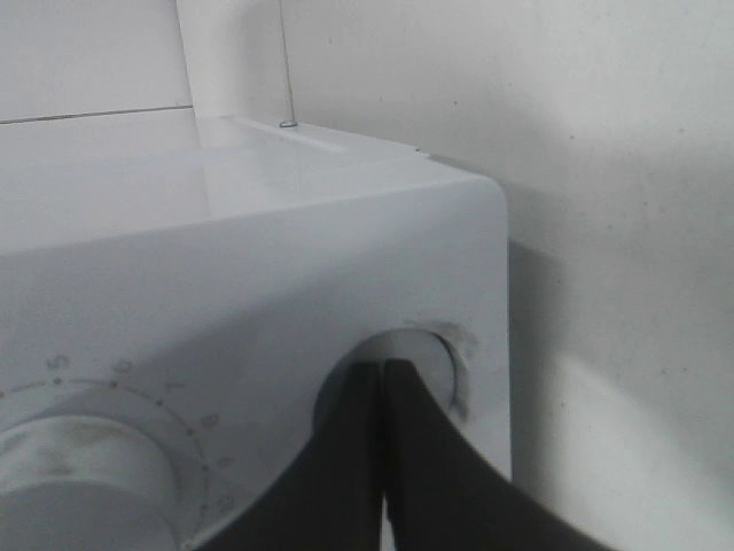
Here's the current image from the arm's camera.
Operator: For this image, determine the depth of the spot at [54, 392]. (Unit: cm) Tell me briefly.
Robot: That's 9.3 centimetres.
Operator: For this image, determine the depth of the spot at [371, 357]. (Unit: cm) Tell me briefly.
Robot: That's 11.4 centimetres.
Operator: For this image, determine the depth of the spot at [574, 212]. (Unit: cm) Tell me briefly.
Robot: That's 12.3 centimetres.
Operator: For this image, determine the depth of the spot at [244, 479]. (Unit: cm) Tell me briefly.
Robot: That's 10.9 centimetres.
